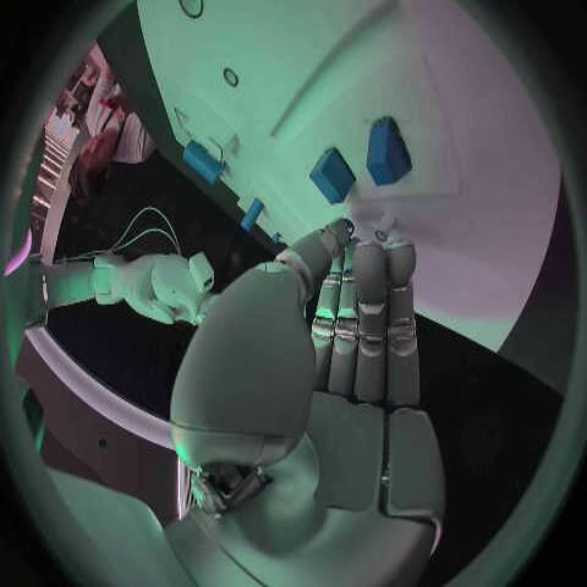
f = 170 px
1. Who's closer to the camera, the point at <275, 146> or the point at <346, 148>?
Comparing how far the point at <275, 146> and the point at <346, 148> are from the camera, the nearer is the point at <346, 148>.
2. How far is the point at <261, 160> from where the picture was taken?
The point at <261, 160> is at a depth of 137 mm.
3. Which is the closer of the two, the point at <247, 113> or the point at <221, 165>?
Between the point at <221, 165> and the point at <247, 113>, the nearer to the camera turns out to be the point at <247, 113>.
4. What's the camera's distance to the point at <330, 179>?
The depth at the point at <330, 179> is 77 mm.
